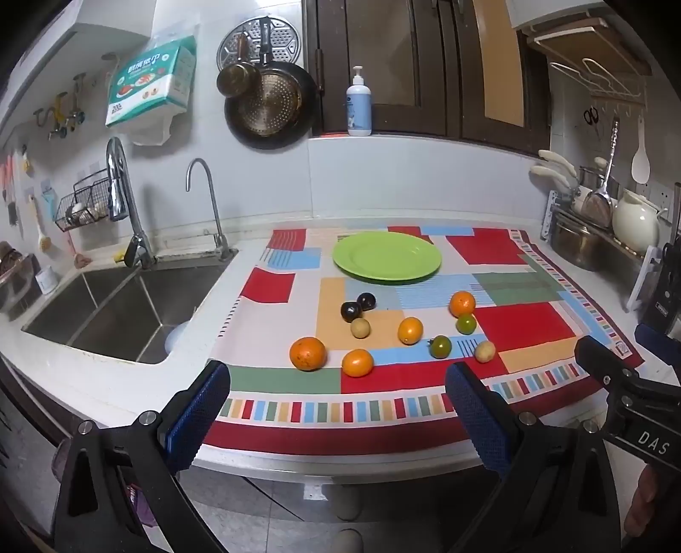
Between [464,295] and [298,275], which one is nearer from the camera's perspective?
[464,295]

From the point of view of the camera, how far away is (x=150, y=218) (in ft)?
2.093

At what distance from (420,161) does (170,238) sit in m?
0.740

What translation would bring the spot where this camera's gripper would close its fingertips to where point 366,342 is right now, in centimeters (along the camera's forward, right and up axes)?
(20.4, 3.8, -3.5)

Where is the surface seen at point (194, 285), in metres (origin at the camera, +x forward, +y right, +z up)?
(0.613, -0.373, 0.008)

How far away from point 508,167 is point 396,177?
33.8 centimetres

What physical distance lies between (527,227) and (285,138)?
0.730 meters

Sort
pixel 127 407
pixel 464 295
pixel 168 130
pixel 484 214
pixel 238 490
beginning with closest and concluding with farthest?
pixel 127 407, pixel 464 295, pixel 168 130, pixel 238 490, pixel 484 214

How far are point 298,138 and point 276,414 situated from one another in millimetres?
566

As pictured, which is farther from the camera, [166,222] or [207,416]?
[166,222]

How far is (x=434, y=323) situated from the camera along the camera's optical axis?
35.6cm

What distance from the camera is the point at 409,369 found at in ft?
0.951

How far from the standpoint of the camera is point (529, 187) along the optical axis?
57.8 cm

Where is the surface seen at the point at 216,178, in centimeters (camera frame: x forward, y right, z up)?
(59.1, -31.9, 28.9)

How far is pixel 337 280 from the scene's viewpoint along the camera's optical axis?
0.467 metres

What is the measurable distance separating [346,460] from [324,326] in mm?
195

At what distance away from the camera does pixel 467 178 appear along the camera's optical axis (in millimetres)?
586

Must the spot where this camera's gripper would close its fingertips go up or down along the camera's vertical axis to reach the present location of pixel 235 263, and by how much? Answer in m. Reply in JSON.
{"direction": "up", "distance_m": 0.090}

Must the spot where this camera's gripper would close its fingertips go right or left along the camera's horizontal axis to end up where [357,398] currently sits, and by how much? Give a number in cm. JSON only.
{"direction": "right", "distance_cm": 2.2}

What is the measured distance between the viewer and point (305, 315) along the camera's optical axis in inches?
15.17

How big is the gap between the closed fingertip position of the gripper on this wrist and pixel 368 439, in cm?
14.4

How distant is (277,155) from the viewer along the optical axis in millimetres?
568

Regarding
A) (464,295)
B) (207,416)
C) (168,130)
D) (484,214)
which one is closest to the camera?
(207,416)

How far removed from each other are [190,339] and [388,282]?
34.1cm

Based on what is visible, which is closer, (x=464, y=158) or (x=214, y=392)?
(x=214, y=392)

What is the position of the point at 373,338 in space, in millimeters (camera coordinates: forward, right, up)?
(339, 47, -66)

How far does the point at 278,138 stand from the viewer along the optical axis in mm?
517
